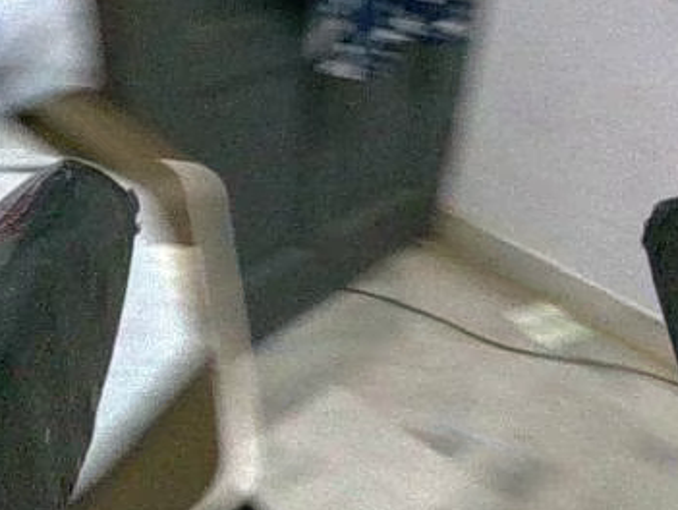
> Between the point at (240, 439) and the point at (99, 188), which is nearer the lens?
The point at (99, 188).
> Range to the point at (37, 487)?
Roughly 7.2 centimeters.
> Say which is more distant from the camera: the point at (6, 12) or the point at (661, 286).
The point at (6, 12).
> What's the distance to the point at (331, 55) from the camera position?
Roughly 98.4 centimeters.
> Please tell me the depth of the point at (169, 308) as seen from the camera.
Roughly 37.0 centimeters.
